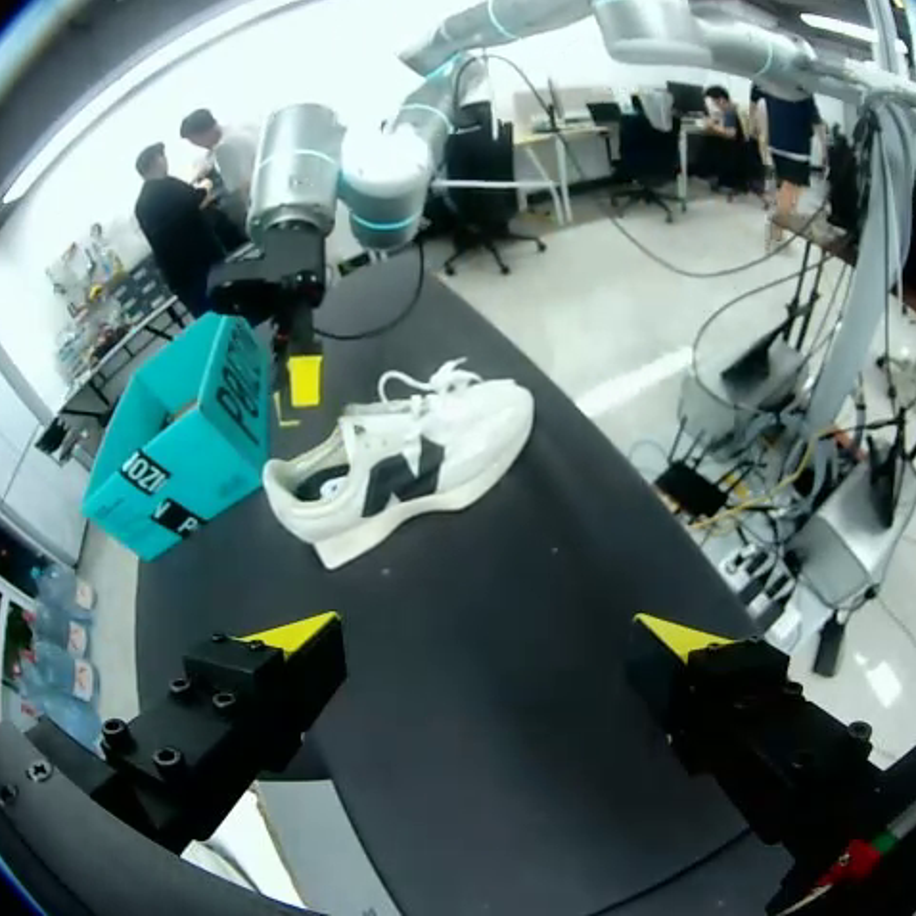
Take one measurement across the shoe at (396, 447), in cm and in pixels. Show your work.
Physical size ≈ 13.2 cm
Edges: (364, 404), (445, 511)
Apparent size = √((445 - 364)² + (511 - 404)²) = 134 px
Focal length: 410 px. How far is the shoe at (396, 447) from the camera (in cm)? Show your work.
Depth = focal length · physical size / apparent size = 410 · 13.2 / 134 = 40.4 cm
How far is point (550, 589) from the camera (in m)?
0.34
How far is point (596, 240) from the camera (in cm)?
242.7
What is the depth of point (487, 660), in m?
0.31
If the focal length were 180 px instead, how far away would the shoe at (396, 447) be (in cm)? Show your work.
Depth = focal length · physical size / apparent size = 180 · 13.2 / 134 = 17.7 cm
